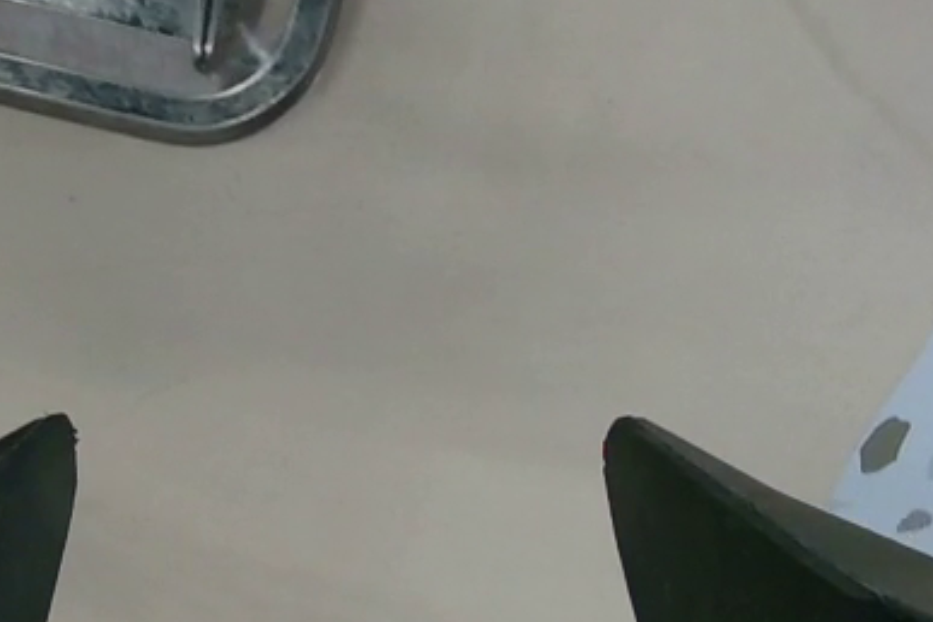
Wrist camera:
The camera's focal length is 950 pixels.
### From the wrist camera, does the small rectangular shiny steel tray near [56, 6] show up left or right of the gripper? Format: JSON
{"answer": "left"}

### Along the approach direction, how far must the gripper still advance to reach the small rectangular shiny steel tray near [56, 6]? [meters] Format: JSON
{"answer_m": 0.120}

